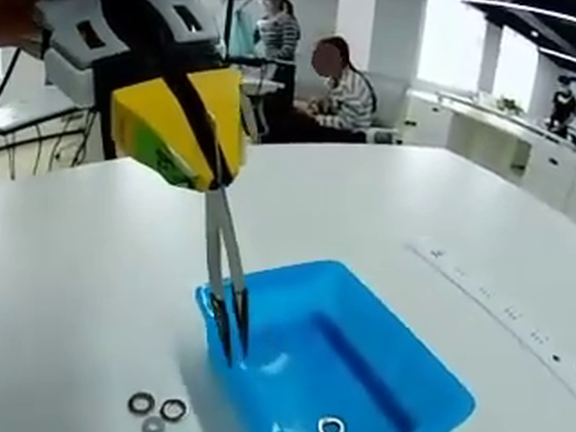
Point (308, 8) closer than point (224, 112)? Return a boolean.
false

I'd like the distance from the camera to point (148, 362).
approximately 9.9 in

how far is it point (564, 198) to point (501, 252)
approximately 82.4 in

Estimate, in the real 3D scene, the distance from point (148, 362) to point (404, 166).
approximately 28.1 in

